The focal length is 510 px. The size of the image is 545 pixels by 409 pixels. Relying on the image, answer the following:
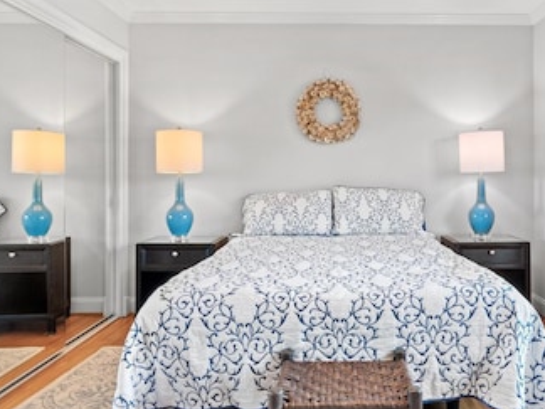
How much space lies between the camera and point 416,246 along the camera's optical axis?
2992 mm

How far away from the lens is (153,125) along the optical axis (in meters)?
4.29

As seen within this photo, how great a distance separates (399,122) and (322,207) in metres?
0.97

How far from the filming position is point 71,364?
3.28 m

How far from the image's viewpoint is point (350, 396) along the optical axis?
1670 mm

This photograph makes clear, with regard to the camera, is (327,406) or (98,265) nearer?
(327,406)

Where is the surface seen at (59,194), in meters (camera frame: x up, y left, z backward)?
(0.08, 1.32, -3.49)

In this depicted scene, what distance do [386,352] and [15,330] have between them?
2264 mm

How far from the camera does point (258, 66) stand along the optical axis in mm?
4137

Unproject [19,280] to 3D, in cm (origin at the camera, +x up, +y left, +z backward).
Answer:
(-41, 140, -318)

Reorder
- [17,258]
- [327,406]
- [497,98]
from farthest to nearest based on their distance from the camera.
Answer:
[497,98], [17,258], [327,406]

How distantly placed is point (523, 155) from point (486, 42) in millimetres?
984

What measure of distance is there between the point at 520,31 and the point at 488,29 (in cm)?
27

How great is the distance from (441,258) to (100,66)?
115 inches

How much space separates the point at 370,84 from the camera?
403 centimetres

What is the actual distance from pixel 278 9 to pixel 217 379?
294 centimetres

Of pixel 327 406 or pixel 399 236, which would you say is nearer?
pixel 327 406

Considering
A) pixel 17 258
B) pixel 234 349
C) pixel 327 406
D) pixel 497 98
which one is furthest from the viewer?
pixel 497 98

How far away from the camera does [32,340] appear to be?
11.0 ft

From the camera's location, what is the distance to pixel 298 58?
13.4 ft

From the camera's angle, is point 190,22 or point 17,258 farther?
point 190,22

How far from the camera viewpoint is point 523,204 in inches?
154

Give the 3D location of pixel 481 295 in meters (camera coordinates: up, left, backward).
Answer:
(-0.36, -0.83, -1.92)
